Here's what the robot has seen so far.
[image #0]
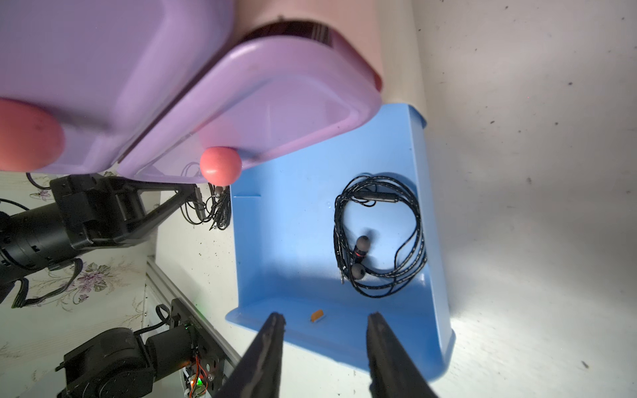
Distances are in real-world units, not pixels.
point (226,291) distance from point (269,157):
27.7 cm
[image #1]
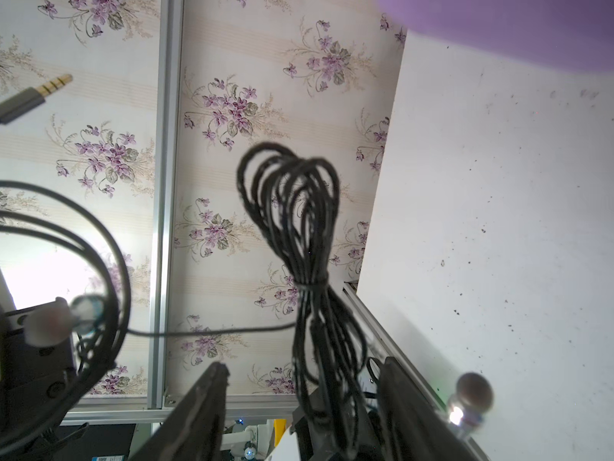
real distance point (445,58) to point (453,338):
32.0 cm
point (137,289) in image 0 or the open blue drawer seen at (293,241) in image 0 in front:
The open blue drawer seen at (293,241) in image 0
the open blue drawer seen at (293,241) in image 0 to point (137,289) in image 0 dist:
59.3 cm
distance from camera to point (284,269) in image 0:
25.5 cm
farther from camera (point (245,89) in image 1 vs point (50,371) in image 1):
Point (245,89) in image 1
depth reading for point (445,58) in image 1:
34.1 cm
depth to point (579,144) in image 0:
12.2 cm
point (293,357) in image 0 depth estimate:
25.2 cm
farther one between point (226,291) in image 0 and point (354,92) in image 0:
Point (226,291) in image 0
